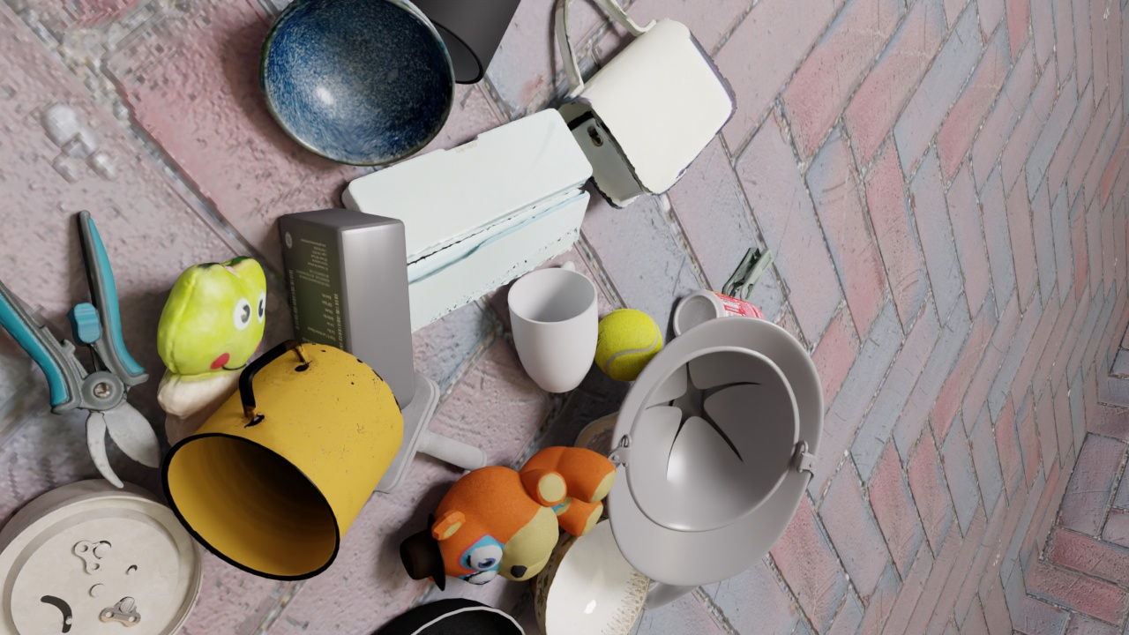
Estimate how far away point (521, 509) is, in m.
0.598
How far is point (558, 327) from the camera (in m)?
0.650
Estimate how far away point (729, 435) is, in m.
0.671
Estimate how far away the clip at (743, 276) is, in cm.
91.0
